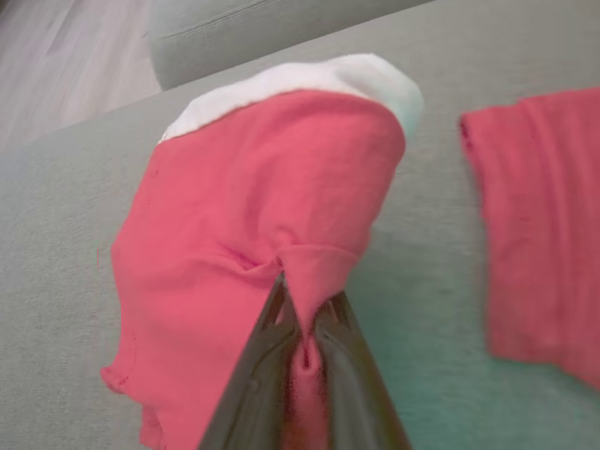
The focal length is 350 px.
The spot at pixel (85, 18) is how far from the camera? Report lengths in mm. Roughly 1582 mm
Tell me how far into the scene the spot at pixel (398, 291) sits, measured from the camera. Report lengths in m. Roughly 0.165 m
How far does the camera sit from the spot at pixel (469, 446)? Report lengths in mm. Roughly 130 mm
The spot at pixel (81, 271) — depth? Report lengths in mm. Roughly 250 mm
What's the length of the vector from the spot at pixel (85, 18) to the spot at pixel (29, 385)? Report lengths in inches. Roughly 73.5 in
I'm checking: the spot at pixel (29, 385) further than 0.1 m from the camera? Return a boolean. True
